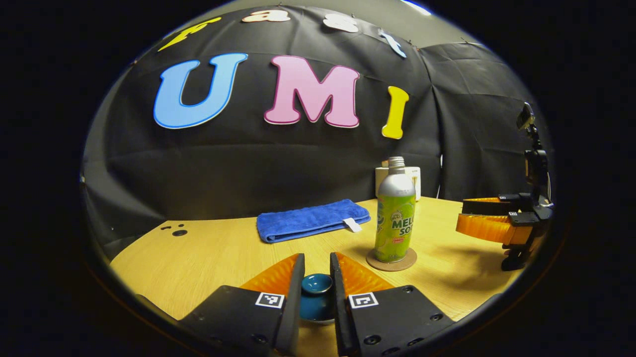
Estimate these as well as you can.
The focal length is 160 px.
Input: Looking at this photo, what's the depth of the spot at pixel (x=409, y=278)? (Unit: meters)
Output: 0.164
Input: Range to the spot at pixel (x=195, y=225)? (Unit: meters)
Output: 0.421
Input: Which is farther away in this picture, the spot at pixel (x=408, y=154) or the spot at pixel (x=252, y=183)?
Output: spot at pixel (x=408, y=154)
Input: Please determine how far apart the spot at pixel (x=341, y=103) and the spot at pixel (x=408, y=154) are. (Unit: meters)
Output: 0.463
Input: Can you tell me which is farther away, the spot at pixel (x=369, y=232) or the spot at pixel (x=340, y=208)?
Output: spot at pixel (x=340, y=208)
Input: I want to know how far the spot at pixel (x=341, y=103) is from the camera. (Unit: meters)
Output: 0.535
